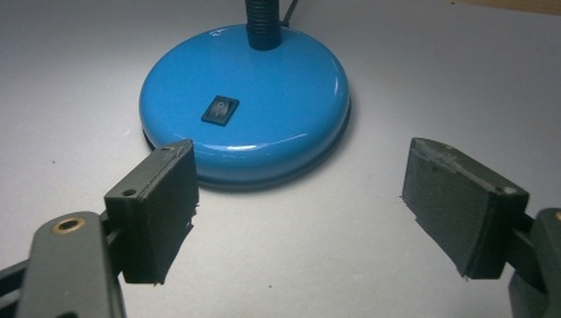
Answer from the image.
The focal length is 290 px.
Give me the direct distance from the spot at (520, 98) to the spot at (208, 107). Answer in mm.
Somewhere around 220 mm.

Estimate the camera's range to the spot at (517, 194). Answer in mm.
The depth is 63 mm.

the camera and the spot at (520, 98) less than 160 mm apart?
no

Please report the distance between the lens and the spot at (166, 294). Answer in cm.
About 13.3 cm.

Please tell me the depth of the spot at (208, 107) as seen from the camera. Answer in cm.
Estimated at 16.7 cm.

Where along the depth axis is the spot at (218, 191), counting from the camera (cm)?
Its depth is about 16.5 cm.

